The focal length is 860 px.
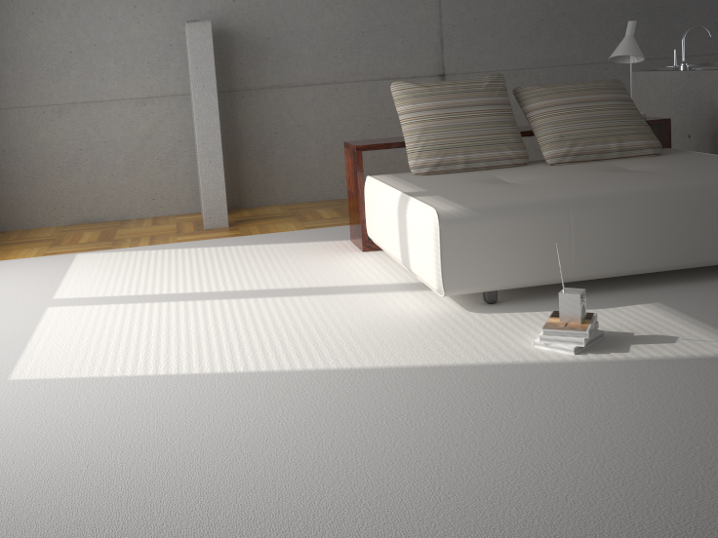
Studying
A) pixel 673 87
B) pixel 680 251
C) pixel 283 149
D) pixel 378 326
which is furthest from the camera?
pixel 283 149

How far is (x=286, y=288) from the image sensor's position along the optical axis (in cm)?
497

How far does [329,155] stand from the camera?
26.4 feet

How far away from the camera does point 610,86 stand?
230 inches

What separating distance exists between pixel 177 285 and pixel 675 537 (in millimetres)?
3519

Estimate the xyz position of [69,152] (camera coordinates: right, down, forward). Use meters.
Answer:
(-2.59, -1.04, 7.52)

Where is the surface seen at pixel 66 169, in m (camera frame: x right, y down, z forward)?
(-2.62, -0.89, 7.56)

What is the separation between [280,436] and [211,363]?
0.87 meters

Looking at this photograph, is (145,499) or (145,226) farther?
(145,226)

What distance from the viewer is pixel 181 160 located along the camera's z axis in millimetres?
7751

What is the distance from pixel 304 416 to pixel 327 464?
1.30 feet

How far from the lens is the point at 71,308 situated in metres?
4.83

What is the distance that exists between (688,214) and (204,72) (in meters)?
3.89

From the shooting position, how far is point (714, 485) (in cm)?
255

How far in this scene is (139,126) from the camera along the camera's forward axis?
761 cm

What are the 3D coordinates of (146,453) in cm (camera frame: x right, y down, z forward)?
(-71, 62, 294)

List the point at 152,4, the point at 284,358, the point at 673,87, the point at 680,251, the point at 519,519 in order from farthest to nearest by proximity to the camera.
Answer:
the point at 152,4
the point at 673,87
the point at 680,251
the point at 284,358
the point at 519,519

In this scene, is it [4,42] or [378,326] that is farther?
[4,42]

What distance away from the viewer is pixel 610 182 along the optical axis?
4676 mm

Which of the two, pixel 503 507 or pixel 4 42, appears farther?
pixel 4 42

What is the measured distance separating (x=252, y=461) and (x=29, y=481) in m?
0.71

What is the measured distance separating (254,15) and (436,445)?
18.5 feet

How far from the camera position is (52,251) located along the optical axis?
649 cm
